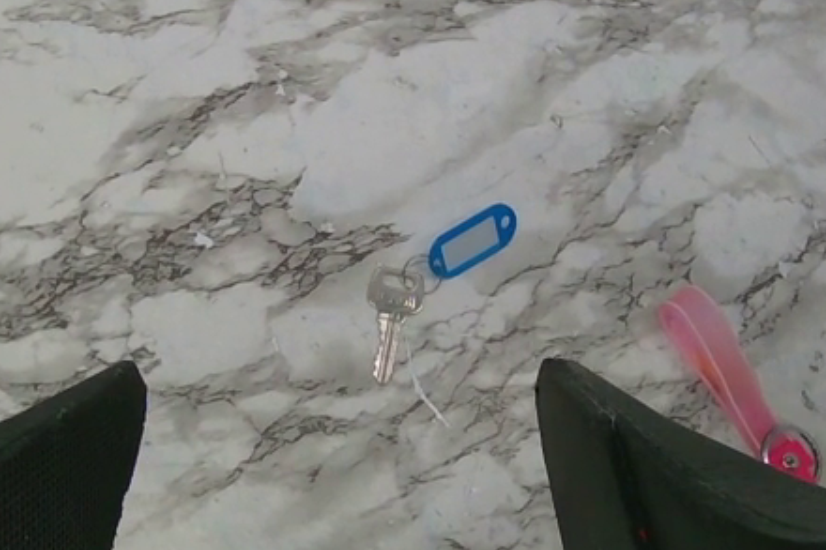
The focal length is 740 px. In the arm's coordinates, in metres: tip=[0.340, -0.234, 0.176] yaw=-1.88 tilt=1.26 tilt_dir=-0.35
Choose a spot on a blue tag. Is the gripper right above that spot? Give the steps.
Blue tag: at (472, 239)
Going straight down, the gripper lands at: (309, 479)
Error right in the picture ≈ 0.070 m
Error up in the picture ≈ 0.105 m
Picture right, in the arm's axes = (cos(yaw), sin(yaw)) = (cos(-1.88), sin(-1.88)) = (-0.304, -0.953)
Picture up, in the arm's axes = (-sin(yaw), cos(yaw)) = (0.953, -0.304)
Move = error right × picture right + error up × picture up = 0.070 × (-0.304, -0.953) + 0.105 × (0.953, -0.304) = (0.079, -0.099) m
Target = tip + move = (0.340, -0.234) + (0.079, -0.099) = (0.419, -0.333) m
Distance to move = √(0.079² + (-0.099)²) = 0.127 m
Lined up (within 0.02 m)? 0.127 ≥ 0.02, so no
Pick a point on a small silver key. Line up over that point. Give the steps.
Small silver key: at (391, 325)
Going straight down, the gripper lands at: (309, 479)
Error right in the picture ≈ 0.033 m
Error up in the picture ≈ 0.066 m
Picture right, in the arm's axes = (cos(yaw), sin(yaw)) = (cos(-1.88), sin(-1.88)) = (-0.304, -0.953)
Picture up, in the arm's axes = (-sin(yaw), cos(yaw)) = (0.953, -0.304)
Move = error right × picture right + error up × picture up = 0.033 × (-0.304, -0.953) + 0.066 × (0.953, -0.304) = (0.053, -0.052) m
Target = tip + move = (0.340, -0.234) + (0.053, -0.052) = (0.393, -0.286) m
Distance to move = √(0.053² + (-0.052)²) = 0.074 m
Lined up before moving (within 0.02 m)? 0.074 ≥ 0.02, so no
